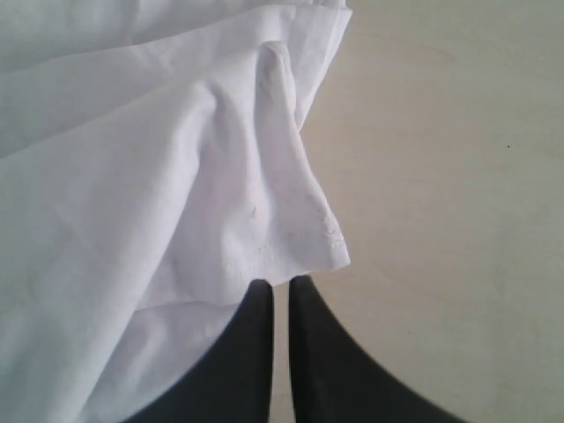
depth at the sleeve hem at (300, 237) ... 22.2 centimeters
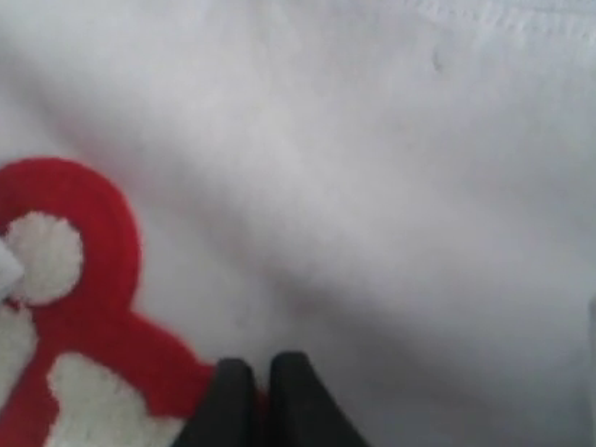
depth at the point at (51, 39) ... 13.2 centimeters
